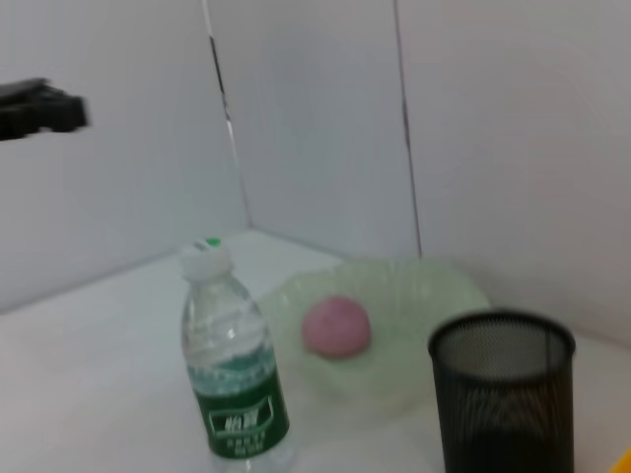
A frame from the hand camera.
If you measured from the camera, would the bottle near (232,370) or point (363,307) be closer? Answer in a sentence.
Between the bottle near (232,370) and point (363,307), the one closer to the camera is the bottle near (232,370).
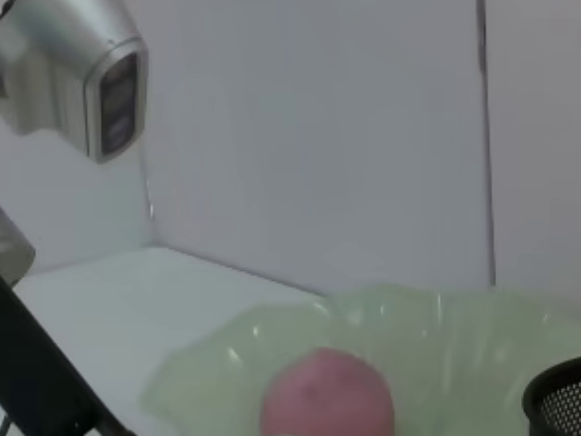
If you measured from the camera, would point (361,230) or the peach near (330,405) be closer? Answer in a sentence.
Between point (361,230) and the peach near (330,405), the one closer to the camera is the peach near (330,405).
